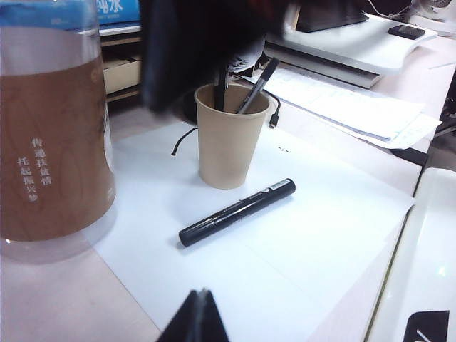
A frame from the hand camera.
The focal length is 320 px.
gripper to the marker: go left or go right?
right
How long is a straight line from the fingertips to the cup? Round it.
around 8 inches
Along the approach direction, how far is the marker past the fingertips? Round it.
around 7 inches
